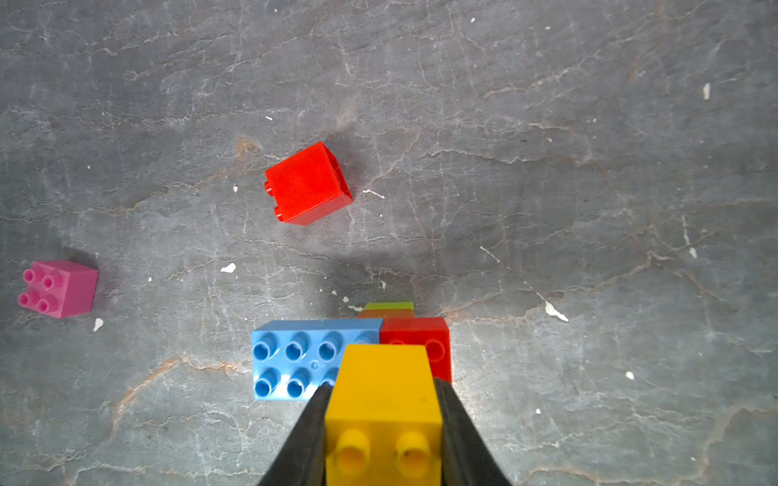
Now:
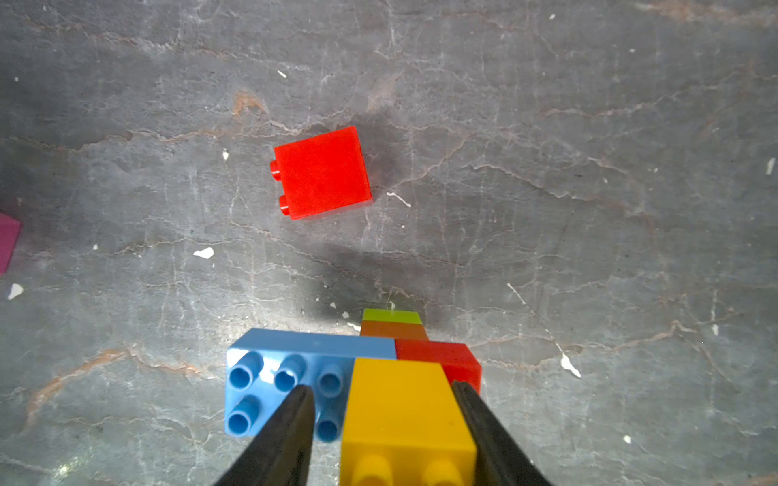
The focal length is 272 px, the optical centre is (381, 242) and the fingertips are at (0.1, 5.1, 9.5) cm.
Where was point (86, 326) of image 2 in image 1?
[149, 343]
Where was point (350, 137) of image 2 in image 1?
[320, 149]
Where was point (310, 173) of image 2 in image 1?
[294, 184]
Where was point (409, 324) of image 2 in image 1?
[395, 309]
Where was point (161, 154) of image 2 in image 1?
[189, 198]
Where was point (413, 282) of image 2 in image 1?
[397, 260]
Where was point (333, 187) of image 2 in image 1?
[312, 190]
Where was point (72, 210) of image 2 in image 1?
[132, 254]
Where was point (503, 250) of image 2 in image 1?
[470, 218]
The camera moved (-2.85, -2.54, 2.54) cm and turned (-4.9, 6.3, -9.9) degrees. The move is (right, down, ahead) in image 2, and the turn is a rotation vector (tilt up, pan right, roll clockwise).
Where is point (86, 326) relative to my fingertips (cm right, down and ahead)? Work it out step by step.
Match in image 1: (149, 343)
Lens distortion: small
Without the rotation = (149, 343) rotated by (4.9, -6.3, 9.9) degrees = (84, 280)
Shift in y = 280 - 326 = -46 px
Pixels from centre = 280 - 242 = 38 px
Depth = (focal length · move down - pixels from centre · move ahead) / shift = (272 · (-2.54) - 38 · 2.54) / (-46) = (-690.88 - 96.52) / (-46) = -787.4 / (-46) = 17.1 cm
Right of the camera ≈ -18.6 cm
Down from the camera ≈ 5.0 cm
Offset = (right, down, depth) - fingertips = (-18.6, 5.0, 17.1) - (0.1, 5.1, 9.5) = (-18.7, -0.1, 7.6) cm
Between the fingers? no
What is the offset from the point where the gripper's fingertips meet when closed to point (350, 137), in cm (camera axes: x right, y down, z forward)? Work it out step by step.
Match in image 1: (320, 149)
Lens distortion: small
Without the rotation = (320, 149) rotated by (4.9, -6.3, 9.9) degrees = (305, 107)
Shift in x = 305 - 350 = -45 px
Pixels from centre = 305 - 381 = -76 px
Depth = (focal length · move right - pixels from centre · move ahead) / shift = (272 · (-2.85) - (-76) · 2.54) / (-45) = (-775.2 - (-193.04)) / (-45) = -582.16 / (-45) = 12.9 cm
Right of the camera ≈ -1.4 cm
Down from the camera ≈ -4.6 cm
Offset = (right, down, depth) - fingertips = (-1.4, -4.6, 12.9) - (0.1, 5.1, 9.5) = (-1.5, -9.7, 3.4) cm
Between the fingers? no
